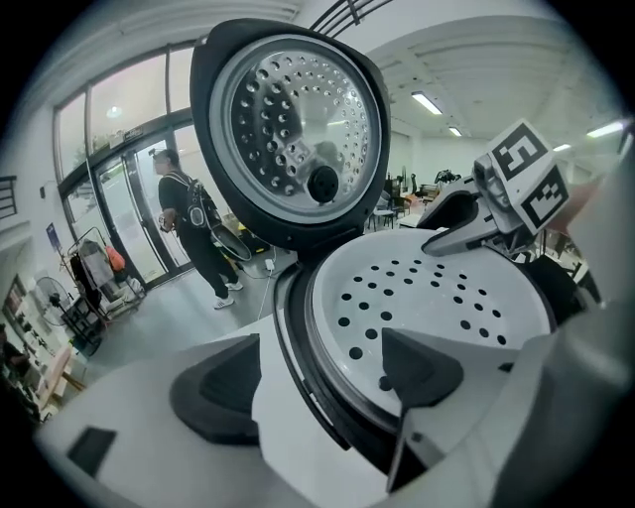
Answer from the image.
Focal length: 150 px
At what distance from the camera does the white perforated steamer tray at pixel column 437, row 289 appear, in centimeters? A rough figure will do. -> 13cm
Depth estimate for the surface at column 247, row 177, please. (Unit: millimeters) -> 119mm
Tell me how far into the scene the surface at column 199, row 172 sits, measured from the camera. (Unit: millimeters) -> 1938mm
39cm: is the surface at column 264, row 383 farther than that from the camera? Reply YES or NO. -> NO
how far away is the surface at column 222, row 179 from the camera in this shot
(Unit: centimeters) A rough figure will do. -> 10cm
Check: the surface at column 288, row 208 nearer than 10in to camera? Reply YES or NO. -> YES
